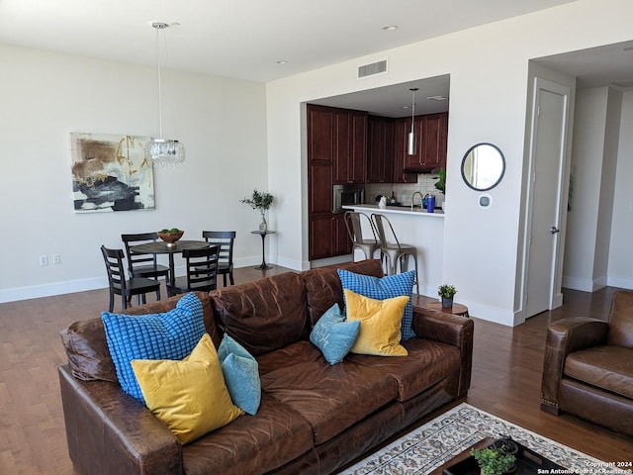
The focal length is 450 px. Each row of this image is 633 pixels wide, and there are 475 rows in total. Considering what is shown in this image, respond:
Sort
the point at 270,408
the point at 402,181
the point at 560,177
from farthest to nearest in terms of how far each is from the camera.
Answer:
the point at 402,181, the point at 560,177, the point at 270,408

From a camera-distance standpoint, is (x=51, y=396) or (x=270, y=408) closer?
(x=270, y=408)

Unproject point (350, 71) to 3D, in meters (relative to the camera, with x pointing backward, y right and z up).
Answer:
(-5.77, 0.44, 2.14)

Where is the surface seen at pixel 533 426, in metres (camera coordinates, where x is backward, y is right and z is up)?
(-2.68, 1.31, -1.13)

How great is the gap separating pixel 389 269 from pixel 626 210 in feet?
10.8

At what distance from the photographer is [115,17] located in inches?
164

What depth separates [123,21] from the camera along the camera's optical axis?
4.27 metres

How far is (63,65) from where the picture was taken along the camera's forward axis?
5383mm

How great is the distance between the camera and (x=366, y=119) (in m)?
7.67

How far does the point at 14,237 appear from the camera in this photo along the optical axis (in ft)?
17.2

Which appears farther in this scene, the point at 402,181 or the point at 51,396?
the point at 402,181

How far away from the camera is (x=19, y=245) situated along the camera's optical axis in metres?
5.29

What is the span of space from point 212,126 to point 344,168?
225 cm

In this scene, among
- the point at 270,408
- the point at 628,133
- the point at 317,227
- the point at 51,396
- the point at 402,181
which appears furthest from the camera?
the point at 402,181

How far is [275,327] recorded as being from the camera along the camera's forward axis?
273 cm

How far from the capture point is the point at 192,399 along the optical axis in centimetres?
180

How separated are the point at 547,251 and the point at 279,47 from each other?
3.78m

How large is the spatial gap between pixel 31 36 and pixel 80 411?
447 centimetres

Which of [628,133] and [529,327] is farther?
[628,133]

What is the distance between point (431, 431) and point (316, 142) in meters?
5.16

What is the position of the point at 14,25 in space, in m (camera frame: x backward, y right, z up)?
(-4.36, -2.96, 2.08)

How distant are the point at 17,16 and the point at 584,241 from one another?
6791mm

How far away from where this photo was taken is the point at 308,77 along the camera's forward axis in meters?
6.44
